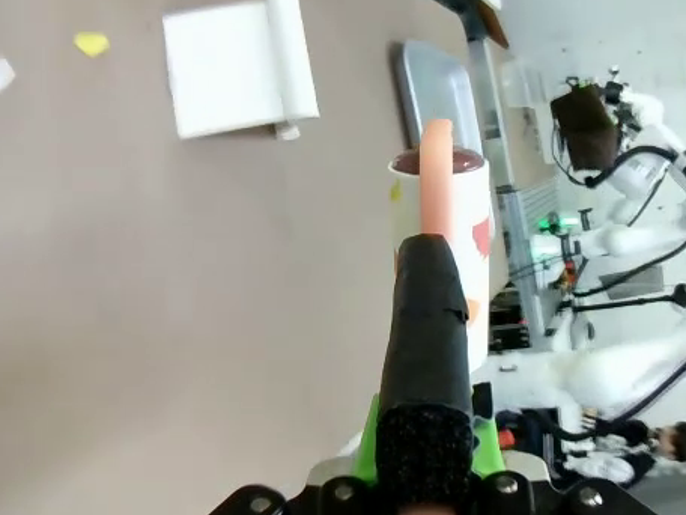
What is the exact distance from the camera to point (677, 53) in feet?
9.793

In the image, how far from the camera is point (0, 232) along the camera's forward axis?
0.283 meters

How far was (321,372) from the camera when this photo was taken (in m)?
0.544

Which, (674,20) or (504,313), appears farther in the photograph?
(674,20)

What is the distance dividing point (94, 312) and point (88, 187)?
83mm

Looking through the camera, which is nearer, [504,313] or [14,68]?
[14,68]

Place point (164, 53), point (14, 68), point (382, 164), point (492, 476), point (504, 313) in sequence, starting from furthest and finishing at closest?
point (504, 313) → point (382, 164) → point (164, 53) → point (14, 68) → point (492, 476)

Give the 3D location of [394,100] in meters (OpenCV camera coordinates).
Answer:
(0.073, -0.227, 0.766)

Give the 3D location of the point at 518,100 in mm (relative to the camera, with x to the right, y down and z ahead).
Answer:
(773, -701, 2275)

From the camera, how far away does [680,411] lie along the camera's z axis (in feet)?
11.098

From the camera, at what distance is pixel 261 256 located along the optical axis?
48.7 centimetres

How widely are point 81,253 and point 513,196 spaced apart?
6.349 ft

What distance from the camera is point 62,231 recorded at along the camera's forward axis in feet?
1.053

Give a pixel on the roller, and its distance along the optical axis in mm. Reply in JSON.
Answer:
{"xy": [443, 216], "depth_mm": 172}

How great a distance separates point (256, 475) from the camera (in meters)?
0.446

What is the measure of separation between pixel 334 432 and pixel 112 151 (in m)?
0.356

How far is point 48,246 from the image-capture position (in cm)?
31.1

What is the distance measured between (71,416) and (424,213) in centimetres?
26.7
